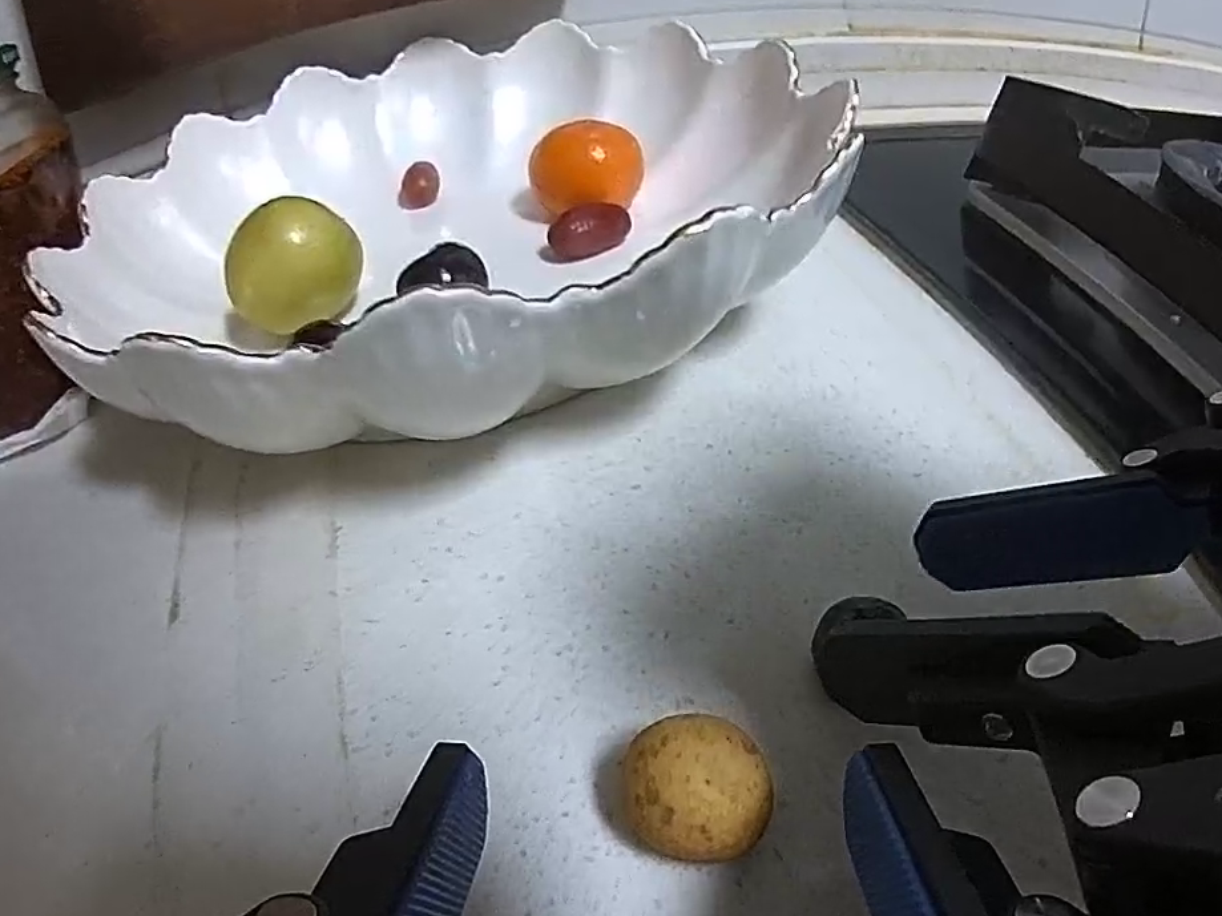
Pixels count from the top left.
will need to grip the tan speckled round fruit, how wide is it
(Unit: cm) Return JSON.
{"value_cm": 2.7}
